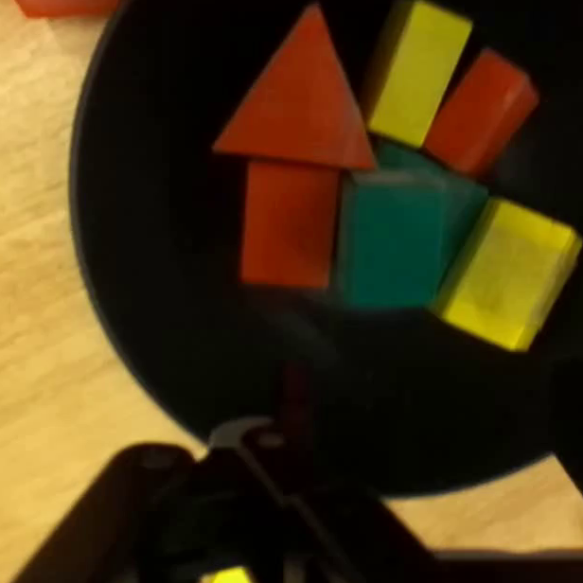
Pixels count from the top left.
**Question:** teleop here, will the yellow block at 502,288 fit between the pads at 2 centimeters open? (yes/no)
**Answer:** no

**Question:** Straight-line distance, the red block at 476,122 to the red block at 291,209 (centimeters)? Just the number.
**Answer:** 6.0

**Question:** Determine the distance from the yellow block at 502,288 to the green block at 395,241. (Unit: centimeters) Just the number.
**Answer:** 4.6

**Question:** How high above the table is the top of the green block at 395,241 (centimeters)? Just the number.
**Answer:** 6.4

